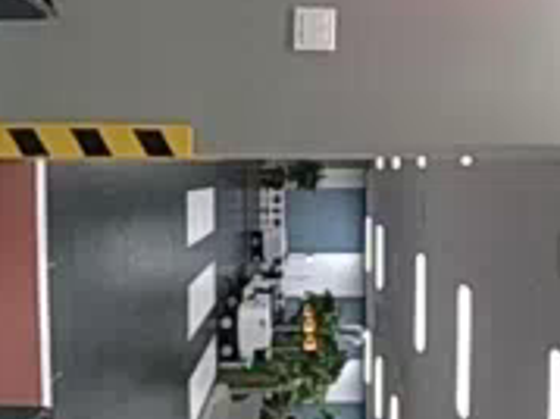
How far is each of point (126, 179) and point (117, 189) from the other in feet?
0.74

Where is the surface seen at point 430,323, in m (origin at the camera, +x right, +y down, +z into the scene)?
(1.775, 1.350, 7.925)

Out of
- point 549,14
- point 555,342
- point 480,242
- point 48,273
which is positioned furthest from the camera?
point 480,242

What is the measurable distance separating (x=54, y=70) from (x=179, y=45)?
37.6cm

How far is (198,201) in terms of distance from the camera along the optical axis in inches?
282.97

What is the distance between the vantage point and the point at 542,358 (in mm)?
4296

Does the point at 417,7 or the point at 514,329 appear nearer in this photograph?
the point at 417,7

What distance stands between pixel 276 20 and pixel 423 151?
0.59 metres

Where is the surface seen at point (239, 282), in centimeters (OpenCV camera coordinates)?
(-63.3, 116.6, 1075.9)

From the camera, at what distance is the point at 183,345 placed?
21.218ft

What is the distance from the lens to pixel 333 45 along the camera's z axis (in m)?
1.98

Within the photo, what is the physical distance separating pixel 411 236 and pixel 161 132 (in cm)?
767.0

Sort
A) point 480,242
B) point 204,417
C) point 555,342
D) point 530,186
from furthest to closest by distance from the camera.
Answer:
point 204,417
point 480,242
point 530,186
point 555,342

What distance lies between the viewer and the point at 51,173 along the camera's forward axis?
317.5 cm

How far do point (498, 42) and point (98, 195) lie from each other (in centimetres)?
258.2

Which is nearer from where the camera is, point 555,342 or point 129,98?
point 129,98

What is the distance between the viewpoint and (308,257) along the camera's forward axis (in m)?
10.81

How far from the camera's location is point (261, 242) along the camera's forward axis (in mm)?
11101

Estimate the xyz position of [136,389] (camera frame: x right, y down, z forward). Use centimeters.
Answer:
(-100.4, 126.4, 477.2)

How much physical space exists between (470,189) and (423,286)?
2250mm

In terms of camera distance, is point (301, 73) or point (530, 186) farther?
point (530, 186)

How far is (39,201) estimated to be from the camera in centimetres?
300.0

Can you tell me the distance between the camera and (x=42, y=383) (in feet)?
9.90
